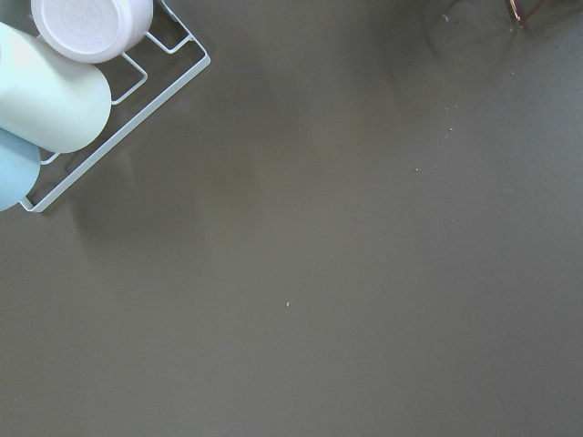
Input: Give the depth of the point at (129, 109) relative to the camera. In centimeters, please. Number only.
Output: 40.9
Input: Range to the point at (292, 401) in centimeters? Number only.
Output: 38.6
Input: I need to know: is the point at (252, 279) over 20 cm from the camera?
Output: yes
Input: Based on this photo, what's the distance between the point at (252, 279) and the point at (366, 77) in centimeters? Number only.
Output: 21.6
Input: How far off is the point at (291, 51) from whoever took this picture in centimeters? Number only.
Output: 40.2
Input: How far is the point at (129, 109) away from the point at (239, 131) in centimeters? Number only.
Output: 10.9
